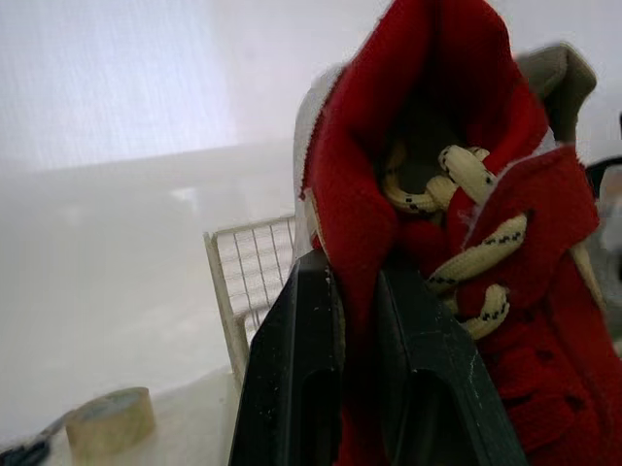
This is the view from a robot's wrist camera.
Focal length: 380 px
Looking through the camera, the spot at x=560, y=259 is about 3.4 inches away.
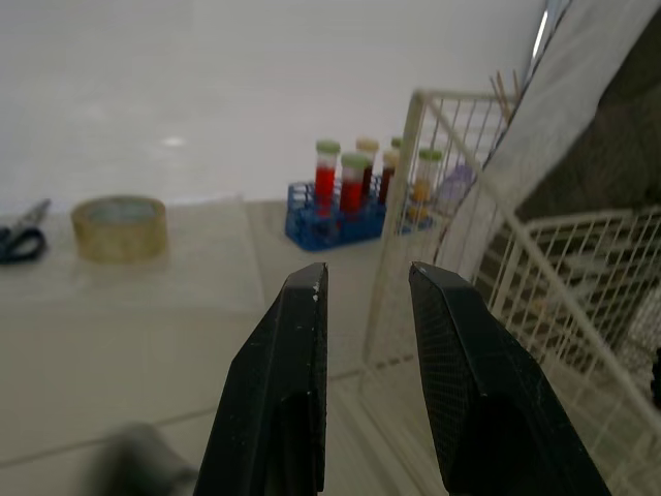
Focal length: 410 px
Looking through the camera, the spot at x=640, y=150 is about 7.9 inches away.
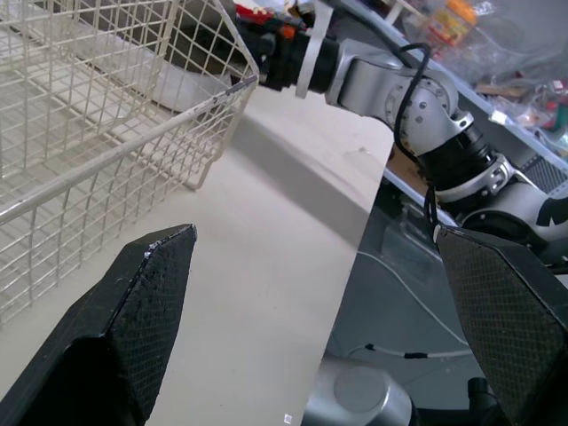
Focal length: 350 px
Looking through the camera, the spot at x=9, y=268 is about 7.1 inches away.
